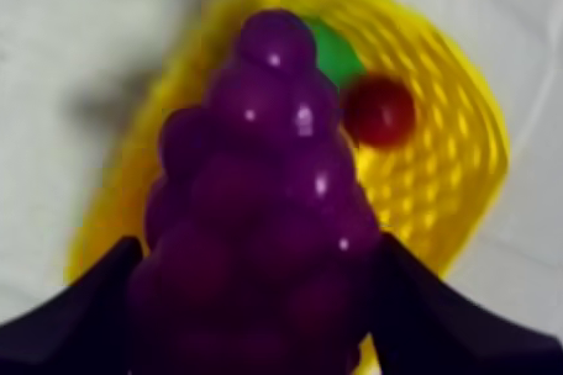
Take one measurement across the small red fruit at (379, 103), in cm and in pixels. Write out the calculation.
True size ≈ 4.5 cm
Endpoints: (379, 74), (379, 148)
Apparent size = 148 - 74 = 74 px
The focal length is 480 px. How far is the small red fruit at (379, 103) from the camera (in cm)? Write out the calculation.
Distance from the camera = focal length × true size / apparent size = 480 × 4.5 / 74 = 29.2 cm
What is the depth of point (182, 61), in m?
0.193
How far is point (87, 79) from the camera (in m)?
0.281
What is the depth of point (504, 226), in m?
0.368
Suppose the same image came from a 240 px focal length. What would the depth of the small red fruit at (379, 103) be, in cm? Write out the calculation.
Distance from the camera = focal length × true size / apparent size = 240 × 4.5 / 74 = 14.6 cm
